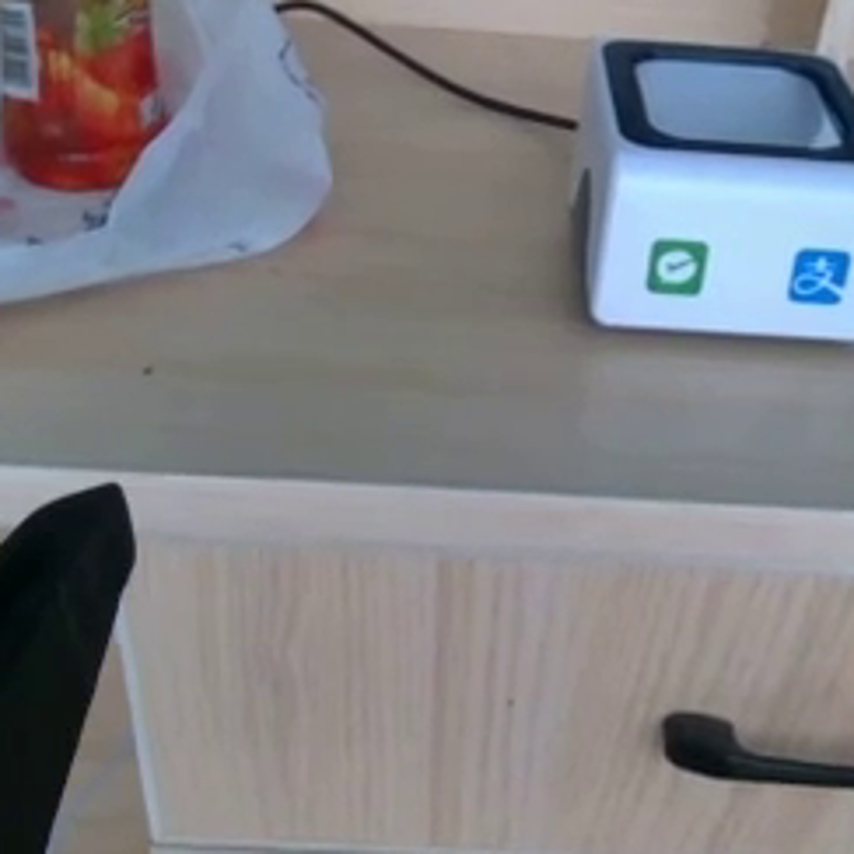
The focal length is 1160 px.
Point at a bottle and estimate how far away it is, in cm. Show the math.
Position in the image: (85, 110)
Edge pixels: (6, 53), (153, 50)
Span in pixels = sqrt((153 - 6)^2 + (53 - 50)^2) = 147 px
True span: about 5.3 cm
Distance = focal length * true span / span in pixels = 1160 * 5.3 / 147 = 41.8 cm
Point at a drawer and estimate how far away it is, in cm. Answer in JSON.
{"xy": [411, 701], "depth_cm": 35.4}
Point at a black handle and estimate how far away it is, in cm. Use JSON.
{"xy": [705, 750], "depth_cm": 34.9}
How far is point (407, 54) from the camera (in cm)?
65.3
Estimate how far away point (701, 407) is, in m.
0.35
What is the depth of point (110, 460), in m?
0.30
